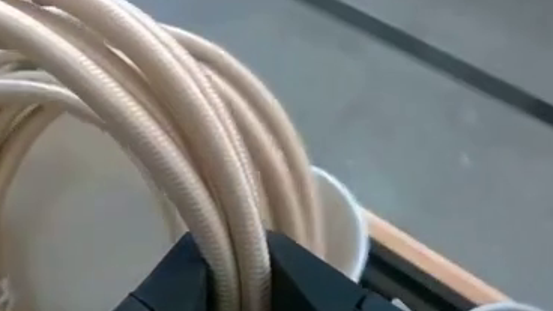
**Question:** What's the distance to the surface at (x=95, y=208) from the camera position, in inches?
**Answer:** 5.3 inches.

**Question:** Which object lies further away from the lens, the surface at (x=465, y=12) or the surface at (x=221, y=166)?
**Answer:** The surface at (x=465, y=12).

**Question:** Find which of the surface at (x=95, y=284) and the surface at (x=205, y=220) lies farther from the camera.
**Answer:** The surface at (x=95, y=284).

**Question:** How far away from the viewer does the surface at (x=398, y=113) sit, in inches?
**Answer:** 55.3 inches.

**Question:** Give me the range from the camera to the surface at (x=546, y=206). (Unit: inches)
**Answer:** 51.9 inches.

